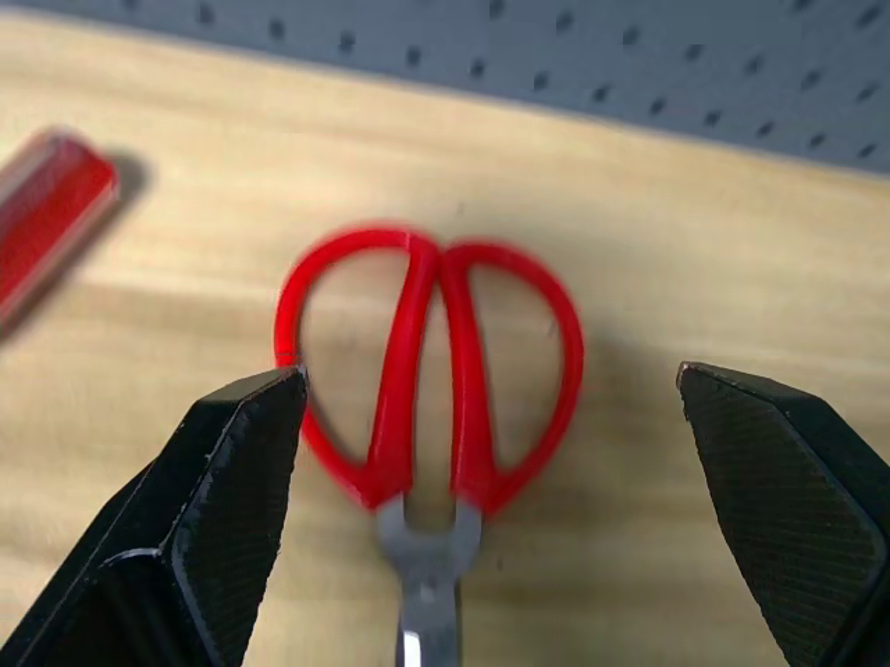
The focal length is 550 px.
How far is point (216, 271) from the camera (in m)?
0.16
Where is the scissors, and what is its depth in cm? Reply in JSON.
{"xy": [431, 563], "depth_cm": 13.6}
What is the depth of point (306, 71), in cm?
20.4
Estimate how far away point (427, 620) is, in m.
0.13
